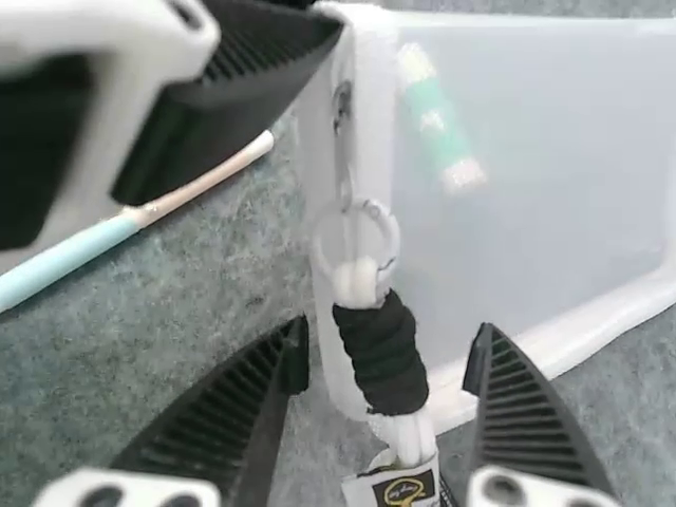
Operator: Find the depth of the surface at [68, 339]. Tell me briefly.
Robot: Depth: 19.1cm.
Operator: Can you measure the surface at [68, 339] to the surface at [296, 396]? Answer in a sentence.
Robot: I get 9.4cm.
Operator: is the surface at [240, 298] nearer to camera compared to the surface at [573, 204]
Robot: yes
